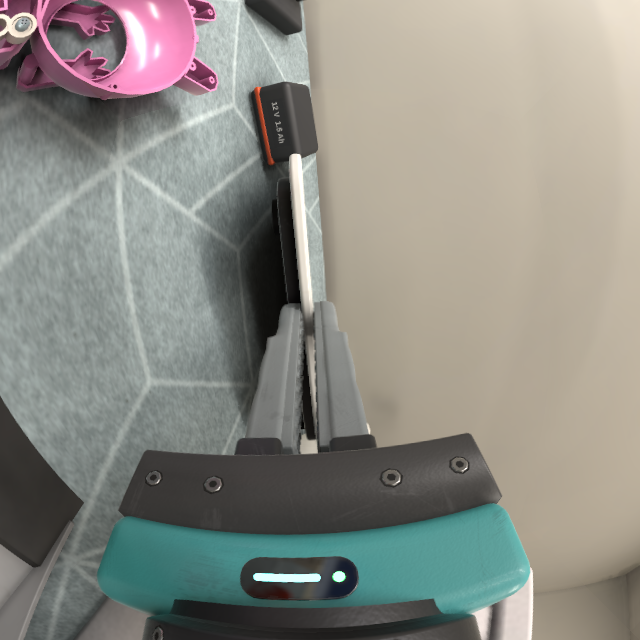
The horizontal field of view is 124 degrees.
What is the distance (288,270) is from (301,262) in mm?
16

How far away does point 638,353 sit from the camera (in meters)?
0.282

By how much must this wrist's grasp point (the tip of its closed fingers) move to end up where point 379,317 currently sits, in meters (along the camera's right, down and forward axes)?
(0.093, -0.001, 0.254)

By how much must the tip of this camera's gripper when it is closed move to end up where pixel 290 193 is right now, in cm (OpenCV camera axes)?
(-0.9, -6.3, -2.6)

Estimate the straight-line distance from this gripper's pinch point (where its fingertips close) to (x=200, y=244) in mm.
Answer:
80

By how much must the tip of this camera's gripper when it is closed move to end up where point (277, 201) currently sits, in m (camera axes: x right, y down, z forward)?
(-0.016, -0.059, -0.025)

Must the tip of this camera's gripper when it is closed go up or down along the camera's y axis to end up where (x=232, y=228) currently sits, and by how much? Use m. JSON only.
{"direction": "up", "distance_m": 0.062}

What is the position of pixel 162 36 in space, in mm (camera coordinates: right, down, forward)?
(-77, -138, 80)

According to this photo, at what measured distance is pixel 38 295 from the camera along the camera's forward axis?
0.076m

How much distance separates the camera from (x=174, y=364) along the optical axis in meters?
0.154

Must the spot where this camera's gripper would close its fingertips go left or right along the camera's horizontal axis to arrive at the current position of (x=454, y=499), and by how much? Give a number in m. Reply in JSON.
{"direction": "right", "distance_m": 0.032}

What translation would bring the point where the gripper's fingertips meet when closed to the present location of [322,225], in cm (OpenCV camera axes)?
(1.0, -12.6, 22.0)

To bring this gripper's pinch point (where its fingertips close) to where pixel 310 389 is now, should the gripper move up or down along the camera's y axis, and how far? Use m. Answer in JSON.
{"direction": "down", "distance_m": 0.046}

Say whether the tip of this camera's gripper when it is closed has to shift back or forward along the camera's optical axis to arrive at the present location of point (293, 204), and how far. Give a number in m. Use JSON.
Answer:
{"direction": "back", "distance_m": 0.037}

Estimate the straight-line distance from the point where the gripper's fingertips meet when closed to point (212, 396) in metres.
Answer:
0.090

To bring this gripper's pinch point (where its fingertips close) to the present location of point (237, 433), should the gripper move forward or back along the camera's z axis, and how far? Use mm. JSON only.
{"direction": "forward", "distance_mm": 53}

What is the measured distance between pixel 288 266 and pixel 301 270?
0.014 meters

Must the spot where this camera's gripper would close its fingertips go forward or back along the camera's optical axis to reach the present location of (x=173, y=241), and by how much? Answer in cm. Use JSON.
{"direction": "back", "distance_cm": 2.3}

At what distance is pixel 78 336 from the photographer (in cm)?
9.5

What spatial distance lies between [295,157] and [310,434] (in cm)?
18.5
